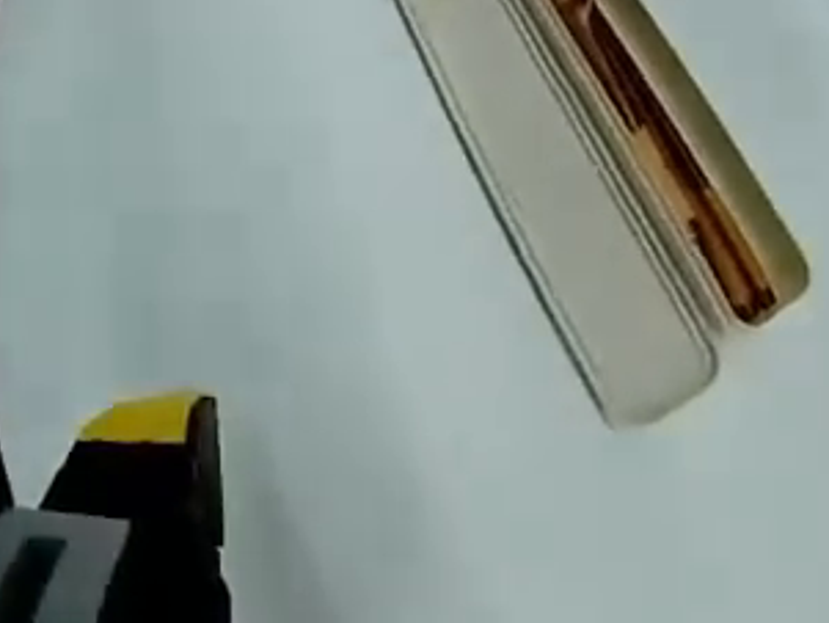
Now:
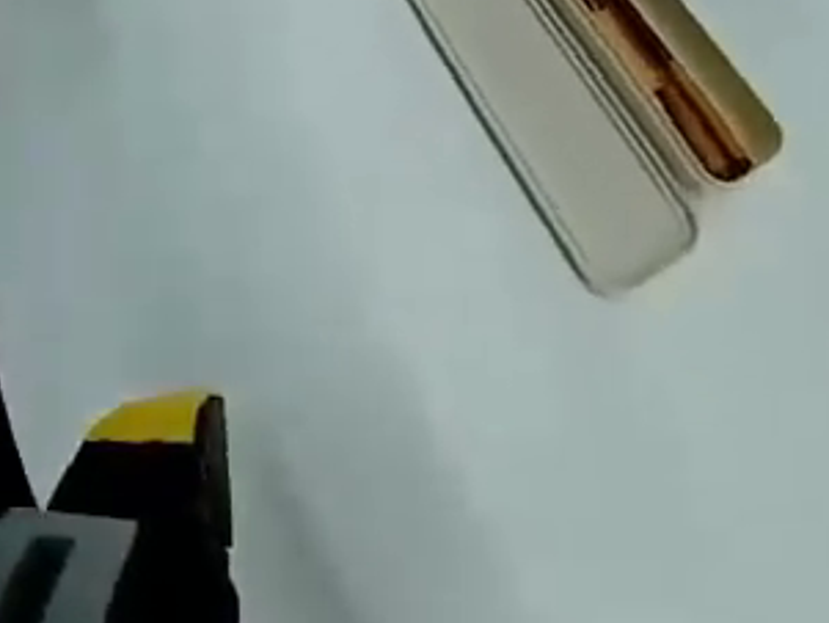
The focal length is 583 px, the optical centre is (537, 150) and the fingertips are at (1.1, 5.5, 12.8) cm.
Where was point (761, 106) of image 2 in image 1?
[790, 239]
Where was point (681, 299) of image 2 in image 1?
[697, 433]
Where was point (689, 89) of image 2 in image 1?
[722, 218]
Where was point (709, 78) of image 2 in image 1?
[742, 207]
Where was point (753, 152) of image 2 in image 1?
[778, 287]
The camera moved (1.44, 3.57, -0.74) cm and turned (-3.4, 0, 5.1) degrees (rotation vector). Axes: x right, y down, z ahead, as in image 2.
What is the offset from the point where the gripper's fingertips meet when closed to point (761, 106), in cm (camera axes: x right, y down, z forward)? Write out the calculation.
Same point in image 1: (790, 239)
Lens distortion: too large to triangulate
Depth ≈ 24.7 cm
Right of the camera ≈ 10.0 cm
Down from the camera ≈ -2.0 cm
From the fingertips = (right, down, depth) - fingertips = (10.0, -2.0, 24.7) - (1.1, 5.5, 12.8) = (8.9, -7.5, 11.9) cm
If I closed now, would that point be between the fingertips? no
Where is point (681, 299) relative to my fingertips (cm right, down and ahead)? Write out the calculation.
Same point in image 1: (697, 433)
Lens distortion: too large to triangulate
Depth ≈ 22.2 cm
Right of the camera ≈ 5.7 cm
Down from the camera ≈ 5.9 cm
From the fingertips = (right, down, depth) - fingertips = (5.7, 5.9, 22.2) - (1.1, 5.5, 12.8) = (4.6, 0.4, 9.4) cm
If I closed now, would that point be between the fingertips? no
